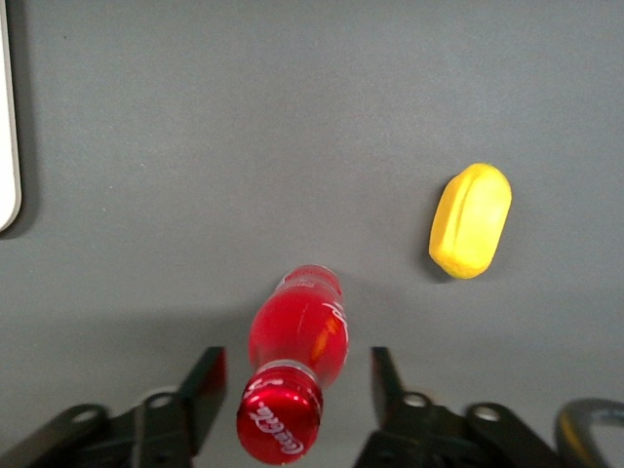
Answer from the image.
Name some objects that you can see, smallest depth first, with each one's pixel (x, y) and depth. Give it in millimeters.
red coca-cola bottle: [298, 341], 151 mm
yellow foam block: [469, 220], 272 mm

